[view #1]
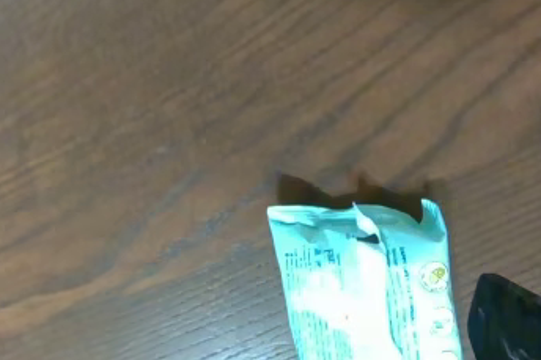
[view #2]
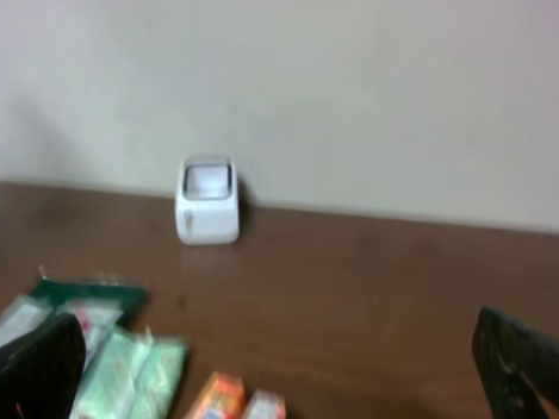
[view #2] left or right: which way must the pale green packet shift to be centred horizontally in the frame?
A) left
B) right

B) right

